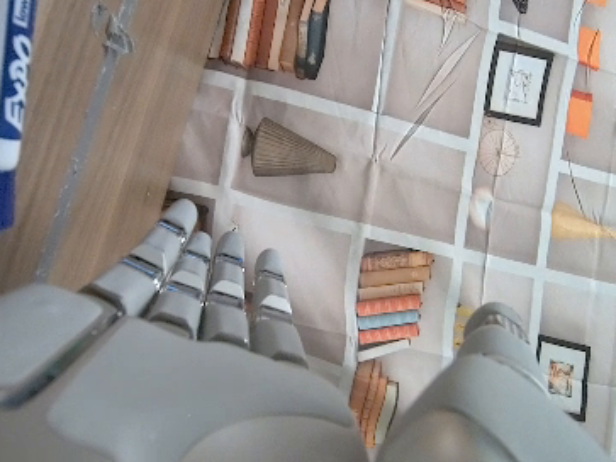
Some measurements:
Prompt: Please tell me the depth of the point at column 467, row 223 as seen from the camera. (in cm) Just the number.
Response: 58.7

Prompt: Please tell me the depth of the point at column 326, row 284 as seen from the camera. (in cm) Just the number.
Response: 53.3

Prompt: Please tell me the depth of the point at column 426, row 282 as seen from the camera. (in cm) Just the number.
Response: 57.0

